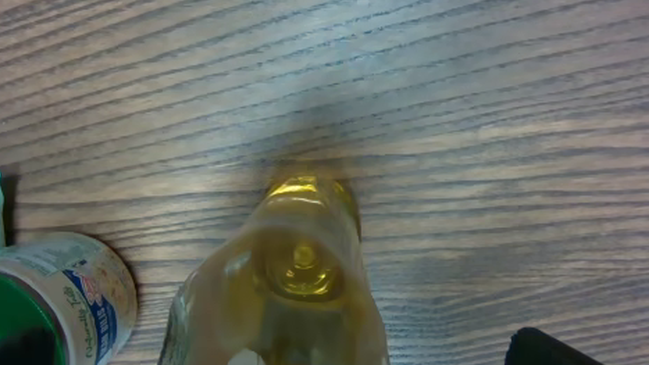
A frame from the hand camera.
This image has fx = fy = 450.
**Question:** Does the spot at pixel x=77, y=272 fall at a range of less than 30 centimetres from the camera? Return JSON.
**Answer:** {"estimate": true}

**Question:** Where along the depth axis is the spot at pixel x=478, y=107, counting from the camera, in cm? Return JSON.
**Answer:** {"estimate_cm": 19.6}

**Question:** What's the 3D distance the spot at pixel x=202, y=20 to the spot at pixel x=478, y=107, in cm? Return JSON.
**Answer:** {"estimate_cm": 12.6}

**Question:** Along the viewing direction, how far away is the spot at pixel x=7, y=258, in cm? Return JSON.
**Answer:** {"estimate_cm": 15.5}

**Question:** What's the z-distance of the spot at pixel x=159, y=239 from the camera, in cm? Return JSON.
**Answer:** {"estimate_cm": 20.6}

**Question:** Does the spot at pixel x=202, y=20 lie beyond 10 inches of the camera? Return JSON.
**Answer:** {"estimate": false}

